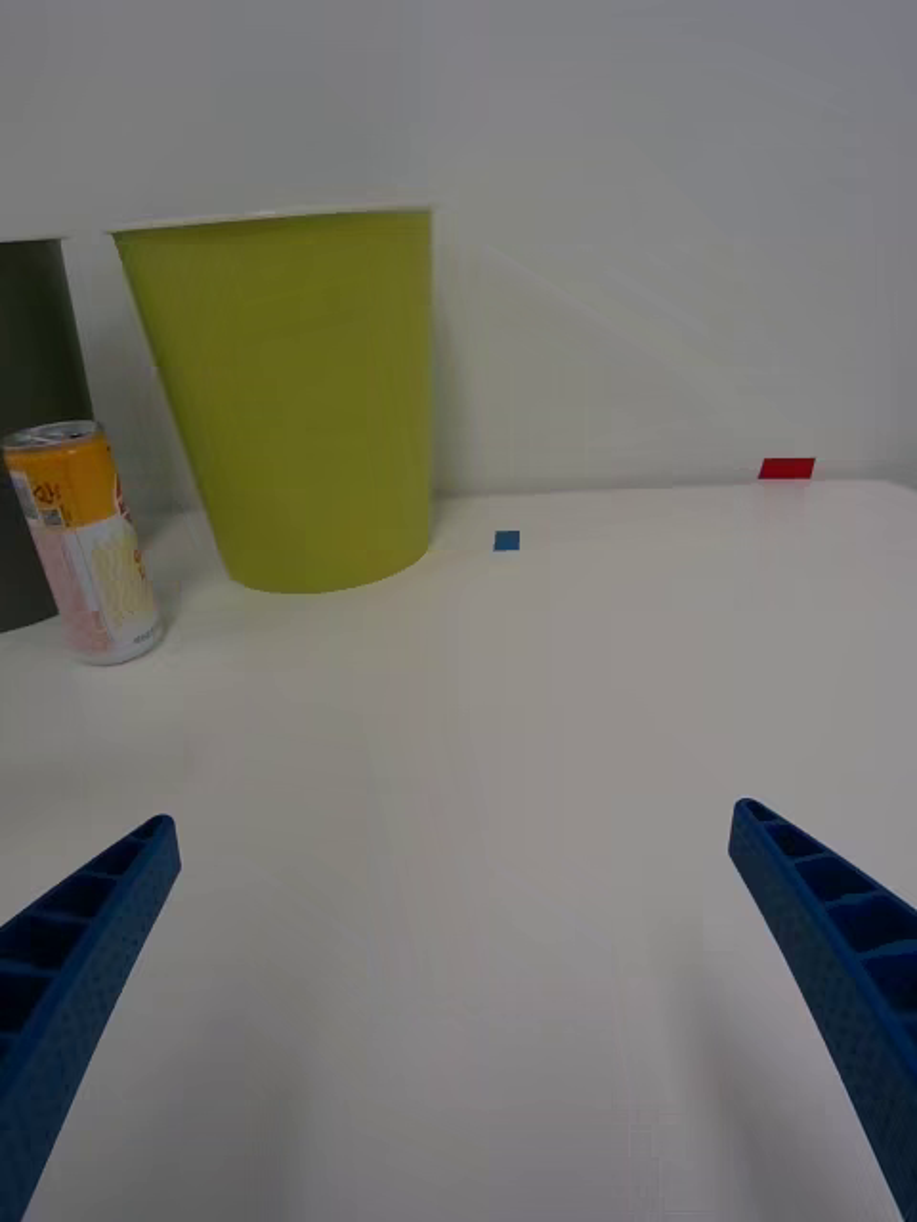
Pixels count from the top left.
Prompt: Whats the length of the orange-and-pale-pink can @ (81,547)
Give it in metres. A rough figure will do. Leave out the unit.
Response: 0.14

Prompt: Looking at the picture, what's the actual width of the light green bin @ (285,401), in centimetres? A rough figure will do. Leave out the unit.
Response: 17

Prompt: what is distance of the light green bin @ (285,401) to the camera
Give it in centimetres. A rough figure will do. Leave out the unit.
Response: 44

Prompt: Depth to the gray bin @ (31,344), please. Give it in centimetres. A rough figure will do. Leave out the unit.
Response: 44

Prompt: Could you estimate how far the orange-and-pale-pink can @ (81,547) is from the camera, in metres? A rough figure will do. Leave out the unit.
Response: 0.41

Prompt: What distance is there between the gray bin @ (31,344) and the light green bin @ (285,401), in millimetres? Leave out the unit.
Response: 157

